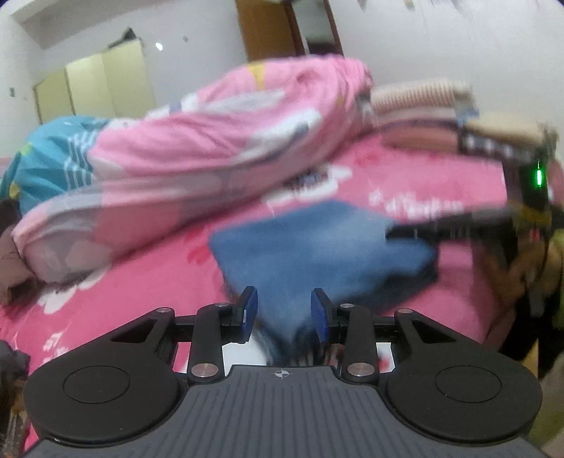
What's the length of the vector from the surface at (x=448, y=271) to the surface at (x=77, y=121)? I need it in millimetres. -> 1024 millimetres.
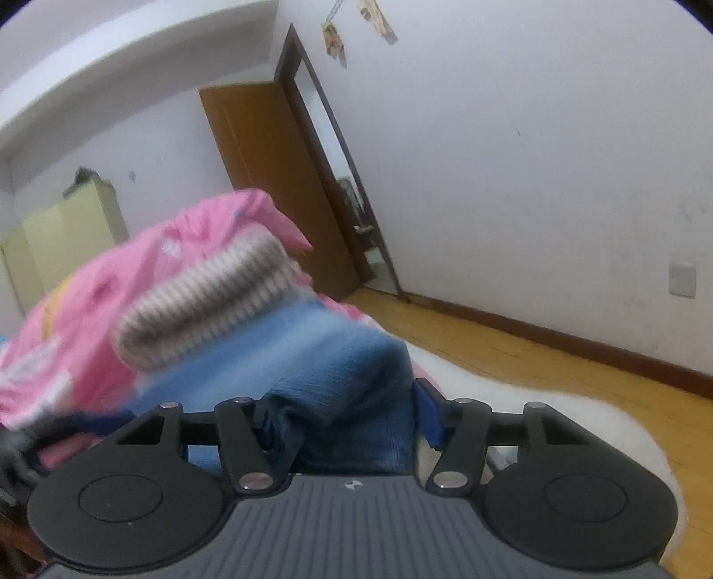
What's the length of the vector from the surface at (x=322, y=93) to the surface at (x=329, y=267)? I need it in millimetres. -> 1367 millimetres.
